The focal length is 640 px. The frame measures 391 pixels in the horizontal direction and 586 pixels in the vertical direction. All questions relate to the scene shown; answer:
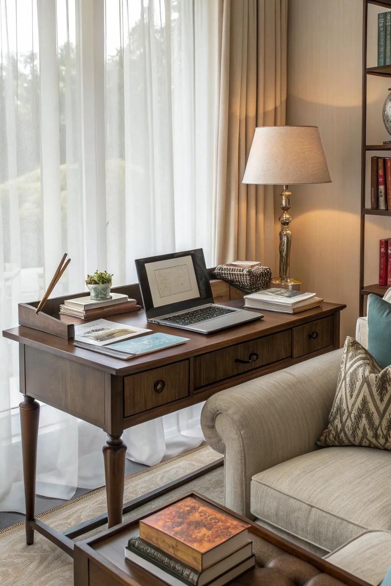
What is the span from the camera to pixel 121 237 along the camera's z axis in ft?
9.08

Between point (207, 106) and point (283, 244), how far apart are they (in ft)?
2.65

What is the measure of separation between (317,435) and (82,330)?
0.81m

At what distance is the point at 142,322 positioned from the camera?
2.19 meters

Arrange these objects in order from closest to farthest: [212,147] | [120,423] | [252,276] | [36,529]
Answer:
[120,423], [36,529], [252,276], [212,147]

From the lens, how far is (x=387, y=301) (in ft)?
7.15

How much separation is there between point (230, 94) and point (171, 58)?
0.35 metres

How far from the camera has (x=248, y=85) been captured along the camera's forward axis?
3144 mm

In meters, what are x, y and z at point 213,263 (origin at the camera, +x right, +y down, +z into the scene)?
(0.09, -0.15, 3.18)

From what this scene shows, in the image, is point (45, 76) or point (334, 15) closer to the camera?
point (45, 76)

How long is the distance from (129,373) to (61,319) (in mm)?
546

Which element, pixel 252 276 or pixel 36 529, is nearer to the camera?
pixel 36 529

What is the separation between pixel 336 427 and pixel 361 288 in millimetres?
1202

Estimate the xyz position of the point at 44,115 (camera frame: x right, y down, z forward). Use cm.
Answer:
(-58, -68, 244)

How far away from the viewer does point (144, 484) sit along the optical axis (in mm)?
2654

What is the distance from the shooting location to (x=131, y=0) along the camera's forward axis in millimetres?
2663

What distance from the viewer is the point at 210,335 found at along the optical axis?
2.07 metres

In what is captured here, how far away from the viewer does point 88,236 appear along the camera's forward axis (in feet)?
8.78

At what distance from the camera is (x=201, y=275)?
2411 mm

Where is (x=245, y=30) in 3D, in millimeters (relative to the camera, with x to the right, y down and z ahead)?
(238, -1256, 3067)

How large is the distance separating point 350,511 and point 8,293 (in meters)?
1.49

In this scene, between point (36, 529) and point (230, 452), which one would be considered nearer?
point (230, 452)

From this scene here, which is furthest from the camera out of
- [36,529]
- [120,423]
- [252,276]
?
[252,276]
